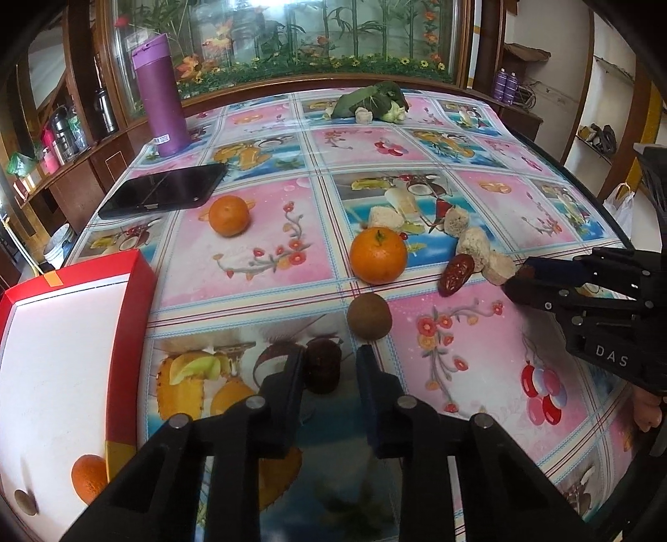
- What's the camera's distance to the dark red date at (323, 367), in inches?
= 4.5
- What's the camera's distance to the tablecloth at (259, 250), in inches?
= 7.0
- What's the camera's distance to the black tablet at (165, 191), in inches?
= 8.7
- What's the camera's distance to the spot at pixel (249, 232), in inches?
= 7.5
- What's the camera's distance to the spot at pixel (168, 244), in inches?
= 7.4
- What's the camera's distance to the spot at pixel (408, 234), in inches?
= 7.3
